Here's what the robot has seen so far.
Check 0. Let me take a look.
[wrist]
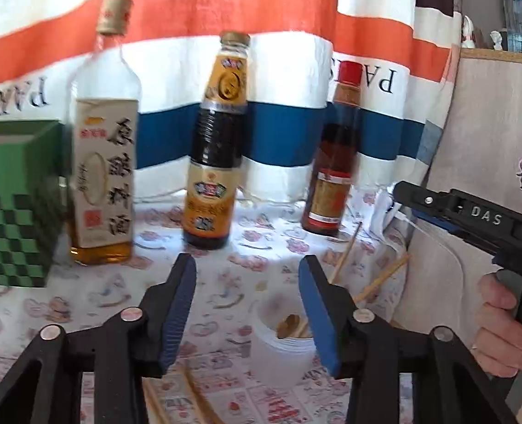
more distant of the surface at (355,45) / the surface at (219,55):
the surface at (355,45)
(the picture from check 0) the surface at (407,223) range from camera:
46.7 centimetres
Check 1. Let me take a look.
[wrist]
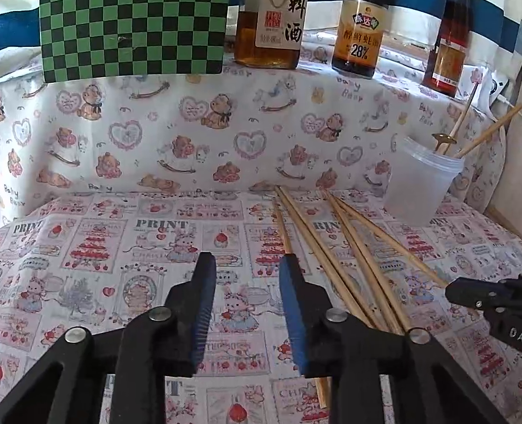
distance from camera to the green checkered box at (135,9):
17.1 centimetres
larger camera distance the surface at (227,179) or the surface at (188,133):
the surface at (227,179)
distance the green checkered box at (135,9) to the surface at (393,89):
30.0 centimetres
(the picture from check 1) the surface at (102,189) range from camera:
28.8 centimetres
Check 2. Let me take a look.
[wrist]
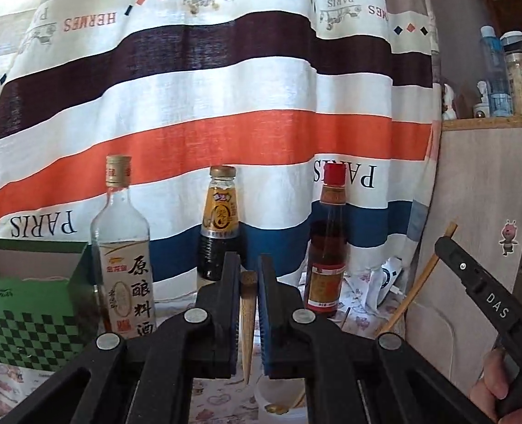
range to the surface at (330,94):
41.8 centimetres
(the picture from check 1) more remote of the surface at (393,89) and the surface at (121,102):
the surface at (393,89)
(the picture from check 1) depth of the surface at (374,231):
31.2 centimetres
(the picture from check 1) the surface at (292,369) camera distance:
17.6 centimetres
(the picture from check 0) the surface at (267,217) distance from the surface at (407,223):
25.7 centimetres
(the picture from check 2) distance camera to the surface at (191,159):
35.3 centimetres
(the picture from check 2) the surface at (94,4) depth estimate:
23.9 centimetres
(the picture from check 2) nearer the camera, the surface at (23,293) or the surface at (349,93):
the surface at (23,293)
